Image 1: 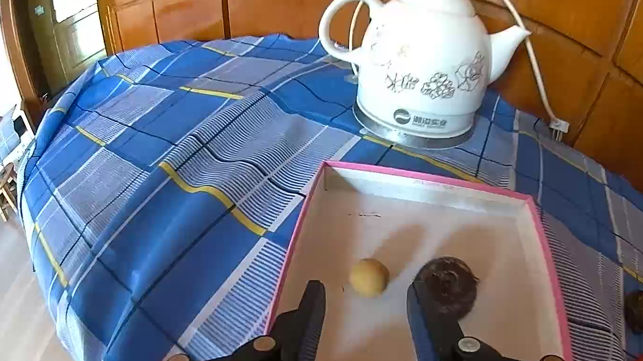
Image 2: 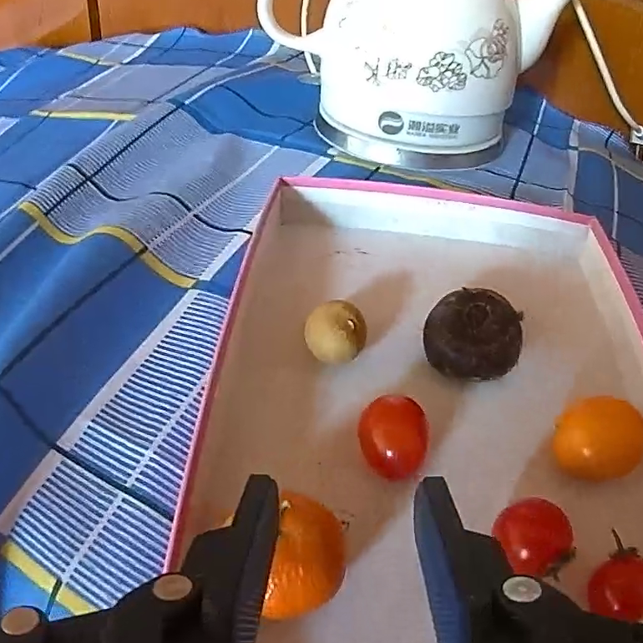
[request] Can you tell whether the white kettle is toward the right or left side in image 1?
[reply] Right
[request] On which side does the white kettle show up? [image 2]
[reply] Right
